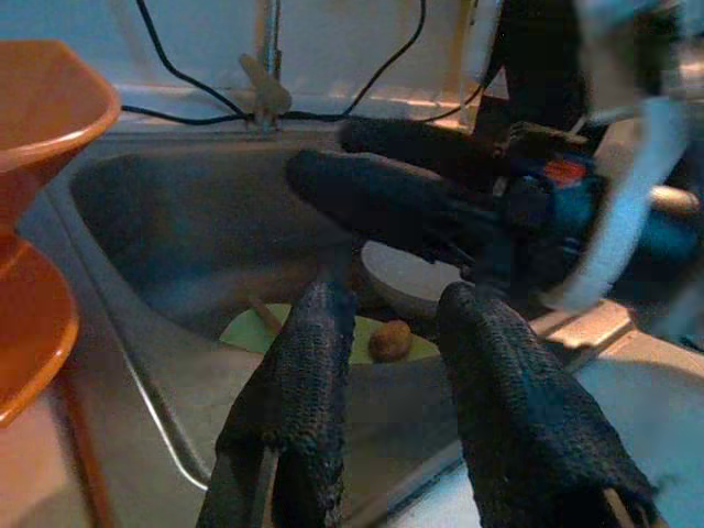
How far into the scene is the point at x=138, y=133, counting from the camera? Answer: ~440 millimetres
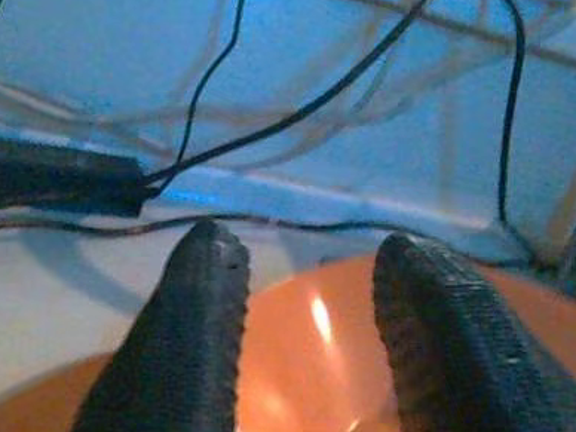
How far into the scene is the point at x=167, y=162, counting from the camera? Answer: ~501 millimetres
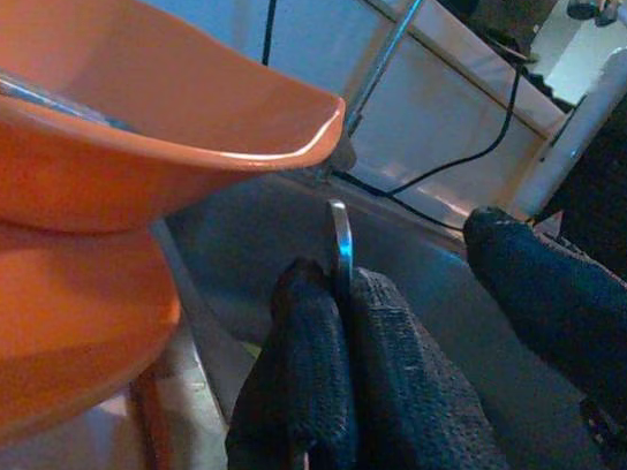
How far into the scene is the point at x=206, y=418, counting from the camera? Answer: ~129 millimetres
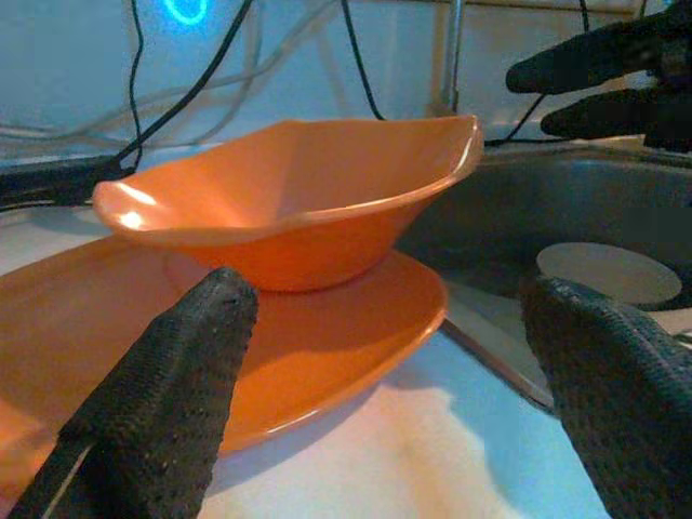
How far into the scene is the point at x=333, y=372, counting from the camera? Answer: ~172 millimetres
